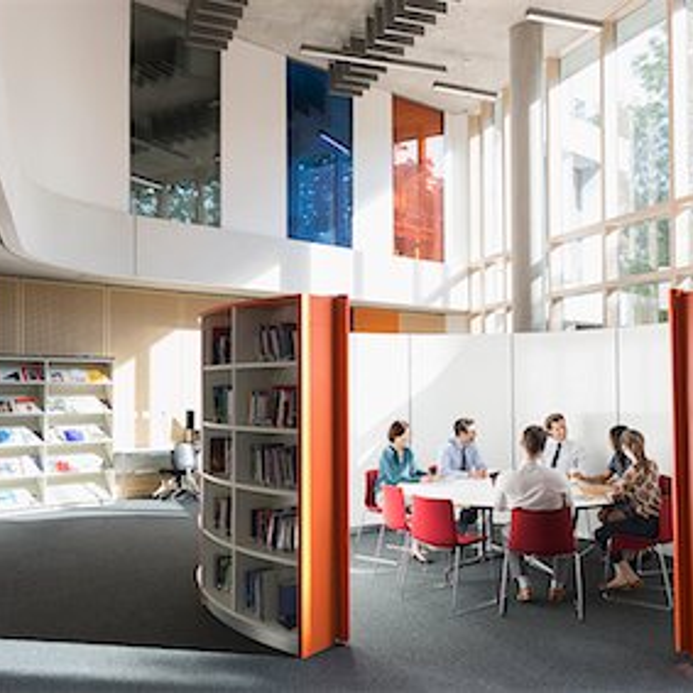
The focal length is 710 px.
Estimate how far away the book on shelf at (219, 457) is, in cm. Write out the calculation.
Edge pixels: (217, 436), (217, 476)
Real size ≈ 30.3 cm
Size in the image = 476 - 436 = 40 px
Depth = focal length * real size / size in the image = 710 * 30.3 / 40 = 537.8 cm
